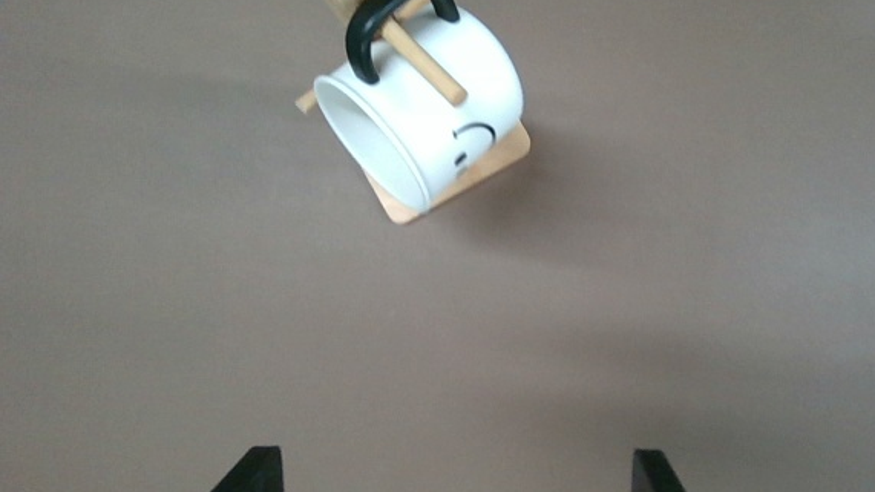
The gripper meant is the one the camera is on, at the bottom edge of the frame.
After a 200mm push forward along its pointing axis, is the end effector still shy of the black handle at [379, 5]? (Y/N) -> N
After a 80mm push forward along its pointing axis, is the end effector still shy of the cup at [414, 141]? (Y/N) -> Y
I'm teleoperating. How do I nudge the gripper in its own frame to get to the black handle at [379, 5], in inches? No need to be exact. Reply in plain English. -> Using the gripper's own axes, the move from the fingertips to the black handle at [379, 5] is 2in to the left, 7in up and 5in forward.
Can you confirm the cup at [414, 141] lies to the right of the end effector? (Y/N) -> N
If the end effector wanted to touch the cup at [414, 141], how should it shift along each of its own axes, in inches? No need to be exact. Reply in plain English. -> The TCP reaches the cup at [414, 141] after a tool-frame translation of 1in to the left, 4in up and 6in forward.
